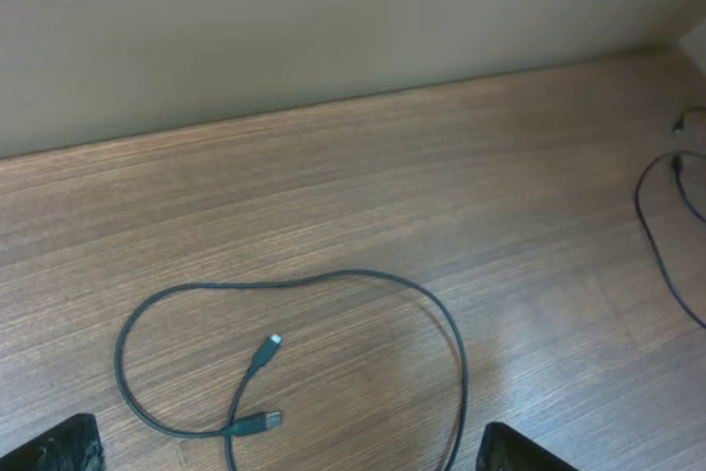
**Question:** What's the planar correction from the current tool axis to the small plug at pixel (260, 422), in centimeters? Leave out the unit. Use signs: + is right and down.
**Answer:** -2.8, 19.9

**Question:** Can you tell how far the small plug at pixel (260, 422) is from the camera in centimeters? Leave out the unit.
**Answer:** 37.8

